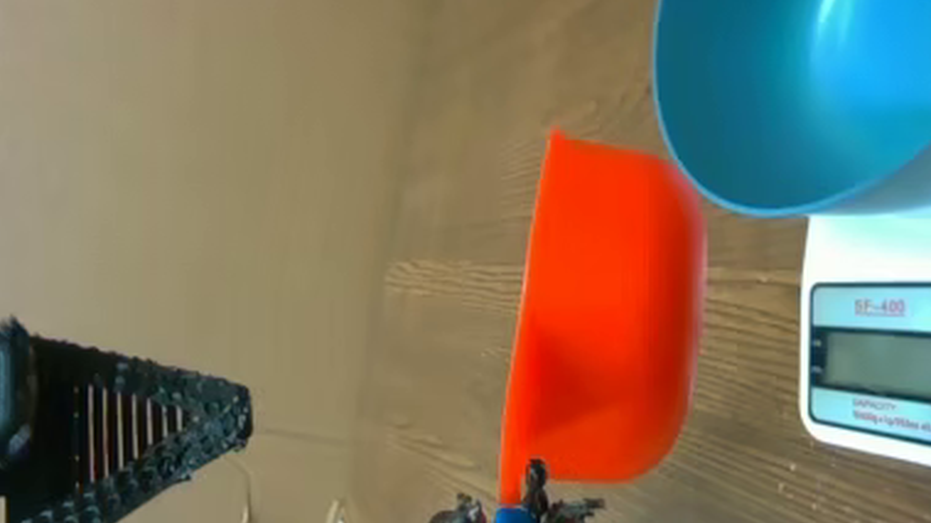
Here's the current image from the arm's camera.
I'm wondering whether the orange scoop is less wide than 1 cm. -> no
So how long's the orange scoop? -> 5.1 cm
